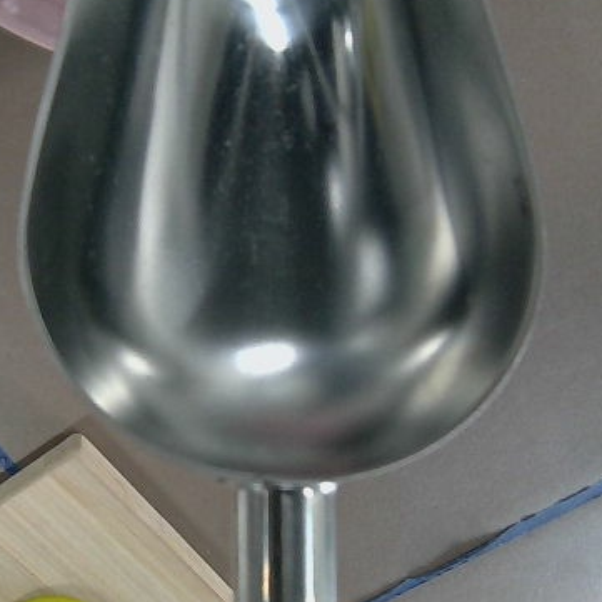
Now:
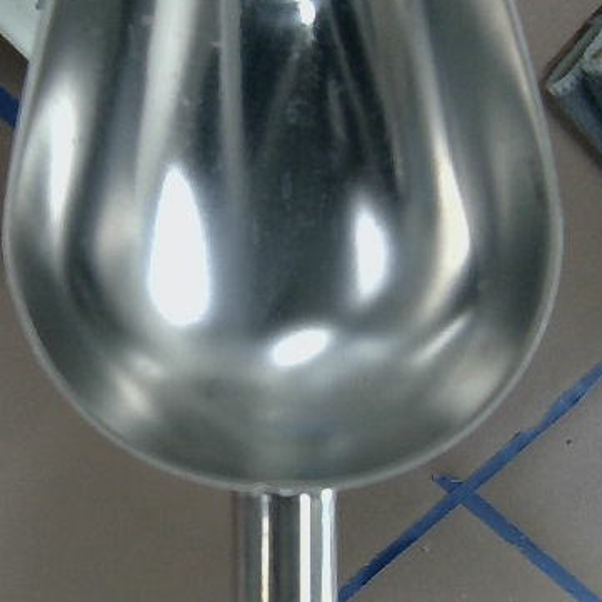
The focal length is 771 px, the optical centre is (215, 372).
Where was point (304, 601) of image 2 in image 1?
moved
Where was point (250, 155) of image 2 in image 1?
moved
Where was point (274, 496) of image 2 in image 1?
moved
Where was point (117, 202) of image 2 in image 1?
moved
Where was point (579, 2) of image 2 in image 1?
out of view
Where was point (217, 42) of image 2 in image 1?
moved
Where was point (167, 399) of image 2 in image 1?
moved
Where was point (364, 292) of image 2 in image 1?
moved
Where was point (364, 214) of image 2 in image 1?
moved
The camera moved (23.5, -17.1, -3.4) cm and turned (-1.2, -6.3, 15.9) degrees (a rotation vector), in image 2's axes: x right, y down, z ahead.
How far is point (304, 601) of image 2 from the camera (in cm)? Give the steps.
Match in image 1: it moved, so can't triangulate
Depth ~ 11.9 cm
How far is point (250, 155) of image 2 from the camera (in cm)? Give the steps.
Match in image 1: it moved, so can't triangulate
Depth ~ 10.5 cm
